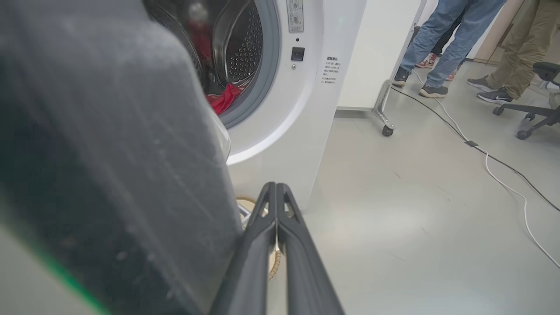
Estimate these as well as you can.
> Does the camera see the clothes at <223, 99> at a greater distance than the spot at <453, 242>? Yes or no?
No.
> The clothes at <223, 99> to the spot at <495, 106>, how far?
It comes to 92.6in.
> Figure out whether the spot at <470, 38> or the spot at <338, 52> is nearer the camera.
I'd say the spot at <338, 52>.
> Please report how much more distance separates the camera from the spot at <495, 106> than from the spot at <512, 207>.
My estimate is 35.5in.
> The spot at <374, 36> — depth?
About 35.3in from the camera.
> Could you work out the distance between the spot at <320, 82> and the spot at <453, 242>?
Around 26.7in, point to point.
